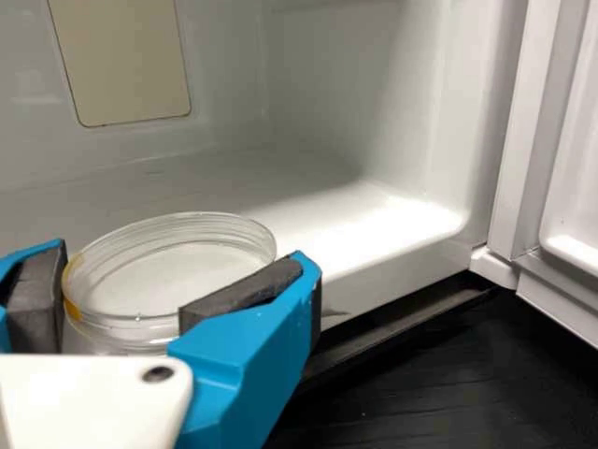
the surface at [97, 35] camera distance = 14in
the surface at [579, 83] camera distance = 7in
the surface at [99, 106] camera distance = 15in
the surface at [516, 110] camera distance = 8in
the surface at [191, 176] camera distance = 15in
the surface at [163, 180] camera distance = 15in
